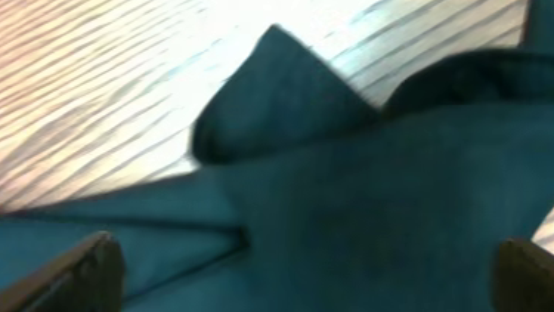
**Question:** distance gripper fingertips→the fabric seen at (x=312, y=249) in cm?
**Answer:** I'd put it at 13.2cm.

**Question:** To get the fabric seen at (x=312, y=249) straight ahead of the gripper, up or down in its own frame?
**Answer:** Move down.

